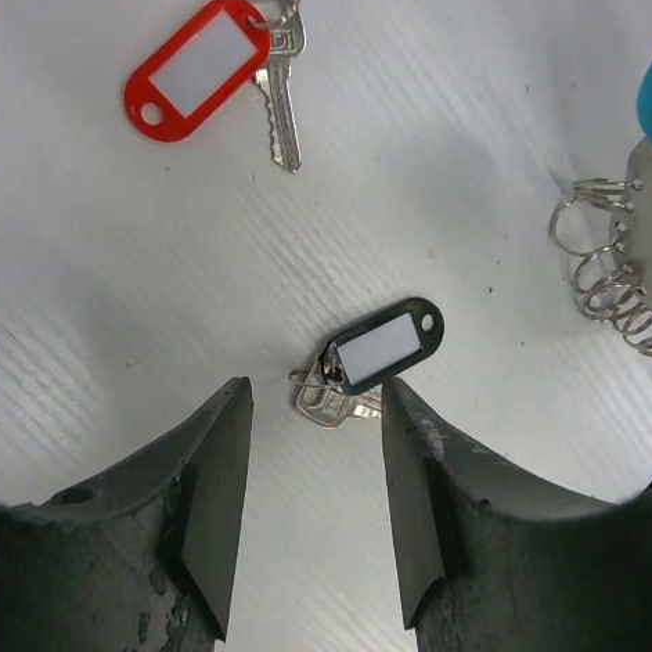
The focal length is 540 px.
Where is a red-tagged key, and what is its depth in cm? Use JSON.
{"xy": [180, 85], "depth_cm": 15.2}
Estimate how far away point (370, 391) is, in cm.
18.5
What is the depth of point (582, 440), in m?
0.220
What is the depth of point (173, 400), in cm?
16.3
